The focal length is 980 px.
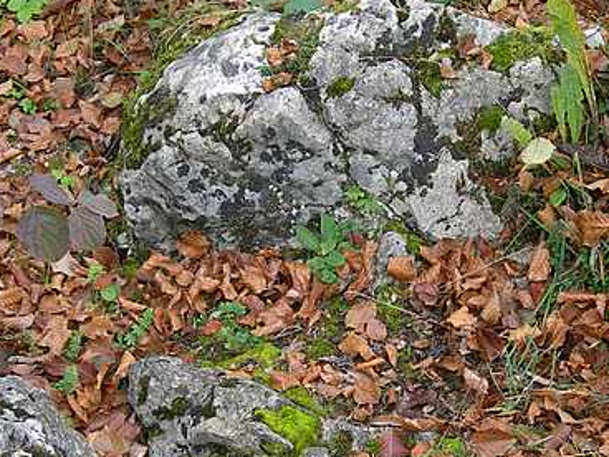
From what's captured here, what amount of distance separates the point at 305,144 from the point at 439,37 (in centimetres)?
81

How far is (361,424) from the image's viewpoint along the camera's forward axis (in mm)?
3731

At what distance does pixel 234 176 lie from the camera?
4596 mm

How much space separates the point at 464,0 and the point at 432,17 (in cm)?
73

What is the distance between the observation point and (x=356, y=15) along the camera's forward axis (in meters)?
4.61

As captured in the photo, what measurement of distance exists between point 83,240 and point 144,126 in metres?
2.42

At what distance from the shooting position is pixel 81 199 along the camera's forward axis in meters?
2.60

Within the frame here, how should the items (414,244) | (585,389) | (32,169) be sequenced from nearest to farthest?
(585,389), (414,244), (32,169)

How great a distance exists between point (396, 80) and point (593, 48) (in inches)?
35.5

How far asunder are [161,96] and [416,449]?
2.21 metres

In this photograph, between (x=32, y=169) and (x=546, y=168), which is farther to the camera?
(x=32, y=169)

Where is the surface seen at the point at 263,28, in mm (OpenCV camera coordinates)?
(-193, -967, 4809)

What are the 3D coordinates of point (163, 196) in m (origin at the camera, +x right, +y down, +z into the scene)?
(-0.66, -0.15, 4.70)

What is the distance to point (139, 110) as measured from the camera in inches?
193

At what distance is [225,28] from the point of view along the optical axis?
16.3ft

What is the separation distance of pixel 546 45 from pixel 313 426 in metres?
2.05

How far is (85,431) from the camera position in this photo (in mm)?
4016

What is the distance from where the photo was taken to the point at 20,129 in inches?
222

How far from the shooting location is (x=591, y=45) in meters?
4.38

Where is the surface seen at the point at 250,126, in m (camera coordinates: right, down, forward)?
(-0.24, -0.46, 4.52)

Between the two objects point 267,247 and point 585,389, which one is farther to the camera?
point 267,247

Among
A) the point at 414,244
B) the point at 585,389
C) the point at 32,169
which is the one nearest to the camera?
the point at 585,389

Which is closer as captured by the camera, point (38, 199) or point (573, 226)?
point (573, 226)
